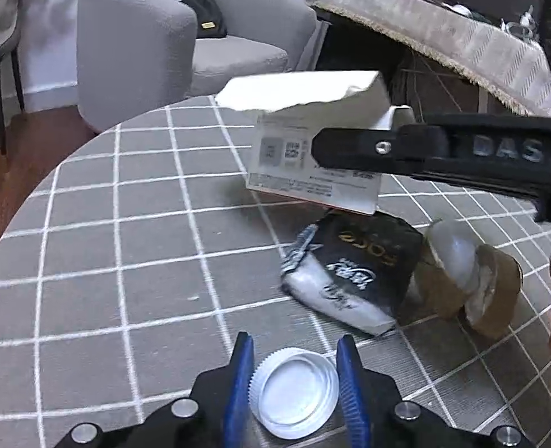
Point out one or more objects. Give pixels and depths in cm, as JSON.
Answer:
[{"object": "cloth-covered side table", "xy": [454, 37], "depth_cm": 81.7}, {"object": "crushed brown paper cup", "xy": [471, 278], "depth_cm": 15.7}, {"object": "grey checked round table", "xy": [118, 250], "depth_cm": 15.6}, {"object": "black wrapper", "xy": [356, 272], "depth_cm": 14.8}, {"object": "grey armchair", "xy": [163, 37], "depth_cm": 64.0}, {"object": "white plastic lid", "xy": [293, 402], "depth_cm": 11.1}]

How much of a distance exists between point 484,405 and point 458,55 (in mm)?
1007

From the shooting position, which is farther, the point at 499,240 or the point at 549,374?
the point at 499,240

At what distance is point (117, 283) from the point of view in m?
0.14

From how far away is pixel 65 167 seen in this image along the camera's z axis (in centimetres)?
19.2

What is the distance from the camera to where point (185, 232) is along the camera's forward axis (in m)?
0.17

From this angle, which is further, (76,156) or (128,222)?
(76,156)

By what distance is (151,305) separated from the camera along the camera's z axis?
0.14 meters

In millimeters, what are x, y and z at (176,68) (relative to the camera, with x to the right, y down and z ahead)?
(-228, -359, 711)

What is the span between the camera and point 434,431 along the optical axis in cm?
6.2

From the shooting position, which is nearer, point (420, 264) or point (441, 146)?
point (441, 146)

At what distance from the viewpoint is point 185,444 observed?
0.07m

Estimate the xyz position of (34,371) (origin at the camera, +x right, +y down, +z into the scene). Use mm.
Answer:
(-97, 55, 102)

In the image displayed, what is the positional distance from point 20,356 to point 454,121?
0.591ft

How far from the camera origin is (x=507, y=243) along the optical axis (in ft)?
0.79

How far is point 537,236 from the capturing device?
26.4cm

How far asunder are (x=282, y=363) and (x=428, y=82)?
5.357ft

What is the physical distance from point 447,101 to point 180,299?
1536mm
